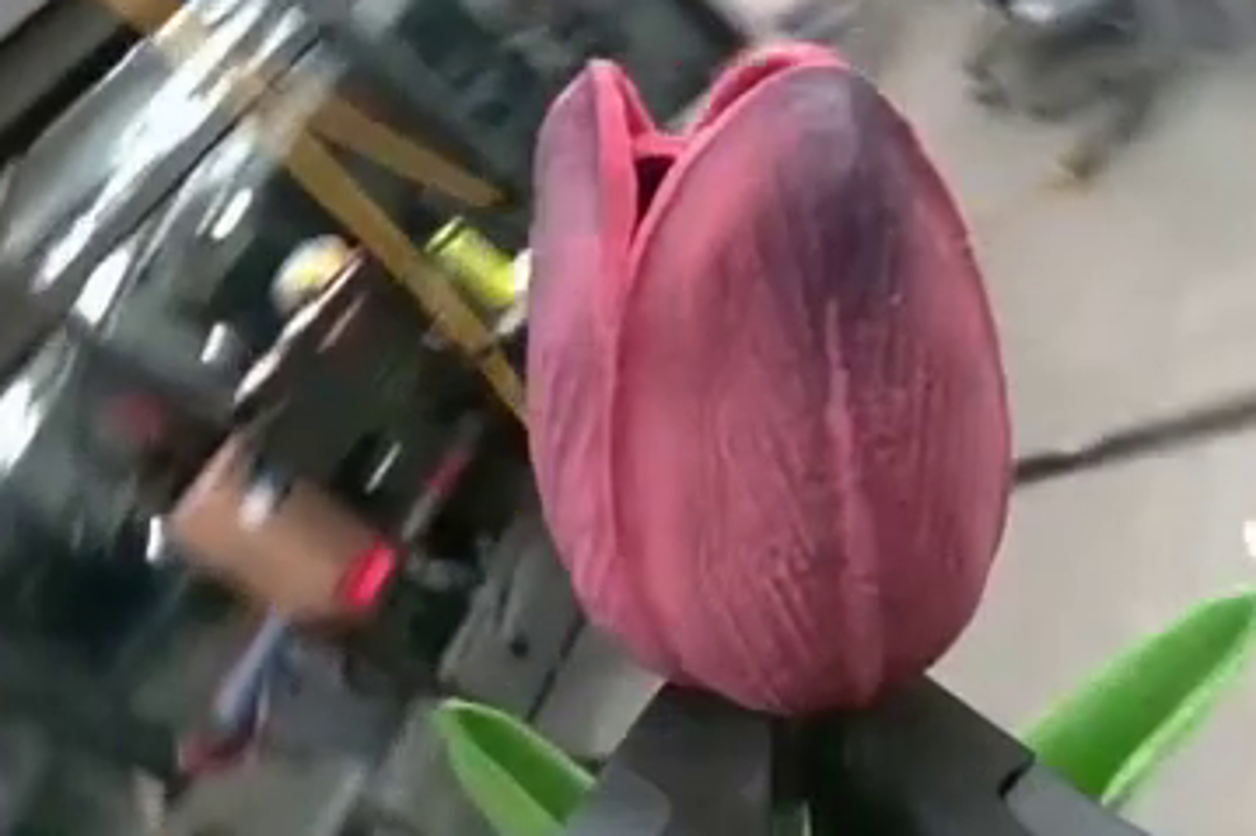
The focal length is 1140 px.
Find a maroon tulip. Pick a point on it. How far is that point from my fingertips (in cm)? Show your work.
Where the fingertips would meet: pixel (814, 666), depth ≈ 10.9 cm
Maroon tulip: pixel (771, 404), depth ≈ 8.2 cm
Ahead = object depth - fingertip depth = 8.2 - 10.9 = -2.7 cm
Right of the fingertips ≈ -0.6 cm
Down from the fingertips ≈ -2.3 cm
Total distance = √(ahead² + right² + down²) = √((-2.7)² + (-0.6)² + (-2.3)²) = 3.6 cm
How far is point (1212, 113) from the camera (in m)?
2.576
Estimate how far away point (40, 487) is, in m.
3.092
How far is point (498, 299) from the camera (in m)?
2.790
